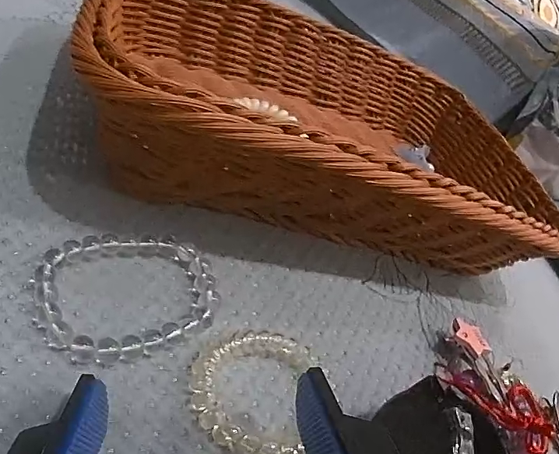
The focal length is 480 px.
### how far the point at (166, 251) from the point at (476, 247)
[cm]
16.7 centimetres

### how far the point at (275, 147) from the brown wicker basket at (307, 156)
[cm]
1.2 centimetres

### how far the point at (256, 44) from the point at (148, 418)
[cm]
25.2 centimetres

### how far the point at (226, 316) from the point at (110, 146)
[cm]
7.7 centimetres

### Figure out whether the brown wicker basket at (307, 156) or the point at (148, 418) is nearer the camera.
That would be the point at (148, 418).

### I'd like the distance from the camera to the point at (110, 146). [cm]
I'd estimate 17.1 centimetres.

